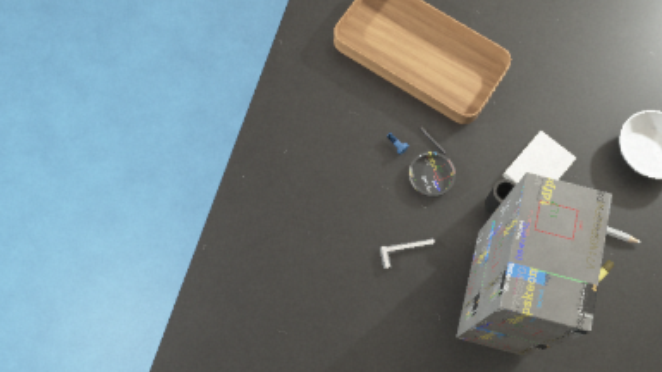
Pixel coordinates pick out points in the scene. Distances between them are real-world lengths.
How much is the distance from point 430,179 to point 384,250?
11 cm
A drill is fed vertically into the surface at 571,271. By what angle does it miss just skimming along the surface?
90 degrees
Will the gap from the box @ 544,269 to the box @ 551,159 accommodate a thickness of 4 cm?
Yes
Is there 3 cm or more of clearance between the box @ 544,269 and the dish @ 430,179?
Yes
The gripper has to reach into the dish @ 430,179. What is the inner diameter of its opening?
5 cm
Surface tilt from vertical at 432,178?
90 degrees
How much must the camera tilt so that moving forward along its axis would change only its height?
19 degrees
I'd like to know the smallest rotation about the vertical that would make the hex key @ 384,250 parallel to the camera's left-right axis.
10 degrees
